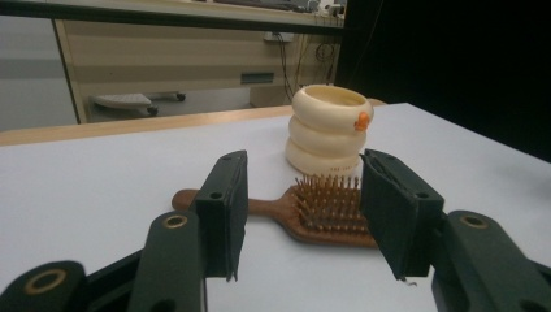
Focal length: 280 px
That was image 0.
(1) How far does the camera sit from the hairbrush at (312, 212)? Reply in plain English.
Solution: The distance from the camera to the hairbrush at (312, 212) is 10.4 inches.
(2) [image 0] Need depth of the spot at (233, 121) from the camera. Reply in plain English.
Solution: From where the picture was taken, the spot at (233, 121) is about 21.0 inches away.
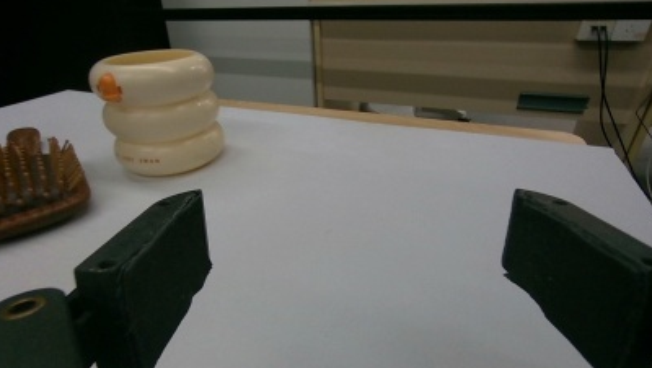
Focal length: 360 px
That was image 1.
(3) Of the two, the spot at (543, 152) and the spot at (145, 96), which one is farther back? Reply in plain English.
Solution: Ranking the spot at (543, 152) and the spot at (145, 96) by depth, the farther comes out as the spot at (543, 152).
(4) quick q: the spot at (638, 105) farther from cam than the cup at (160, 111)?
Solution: yes
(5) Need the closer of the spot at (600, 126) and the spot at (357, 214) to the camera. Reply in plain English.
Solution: The spot at (600, 126) and the spot at (357, 214) differ in depth, and the closer of them is the spot at (357, 214).
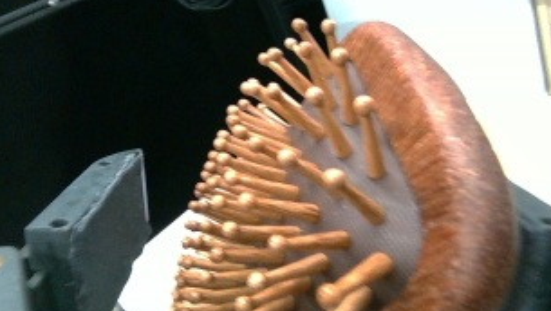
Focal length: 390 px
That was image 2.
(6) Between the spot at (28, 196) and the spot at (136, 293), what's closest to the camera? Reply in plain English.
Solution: The spot at (28, 196) and the spot at (136, 293) differ in depth, and the closer of them is the spot at (136, 293).
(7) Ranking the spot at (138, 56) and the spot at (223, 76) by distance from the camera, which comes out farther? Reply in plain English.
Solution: Between the spot at (138, 56) and the spot at (223, 76), the object deeper in the scene is the spot at (223, 76).
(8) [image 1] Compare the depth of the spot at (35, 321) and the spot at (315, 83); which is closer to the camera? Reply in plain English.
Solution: The nearer to the camera, of the spot at (35, 321) and the spot at (315, 83), is the spot at (35, 321).
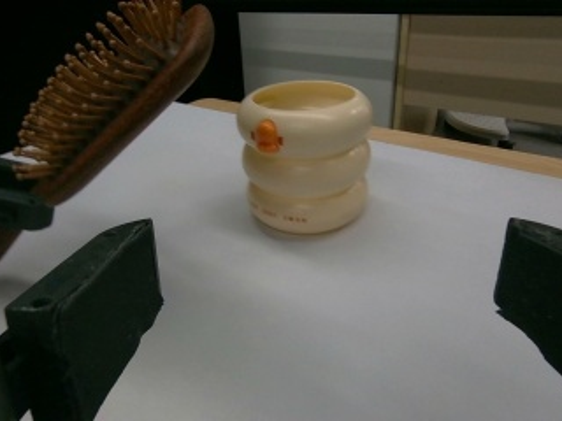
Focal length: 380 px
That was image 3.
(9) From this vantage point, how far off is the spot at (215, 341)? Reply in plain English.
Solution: In this image, the depth of the spot at (215, 341) is roughly 8.8 inches.
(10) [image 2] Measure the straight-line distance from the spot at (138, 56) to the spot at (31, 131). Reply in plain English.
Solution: The straight-line distance between the spot at (138, 56) and the spot at (31, 131) is 16.1 inches.
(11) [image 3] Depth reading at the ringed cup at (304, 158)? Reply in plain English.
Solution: The ringed cup at (304, 158) appears at a camera distance of 10.4 inches.
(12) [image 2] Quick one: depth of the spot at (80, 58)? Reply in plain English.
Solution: The z-distance from the camera to the spot at (80, 58) is 46.2 inches.
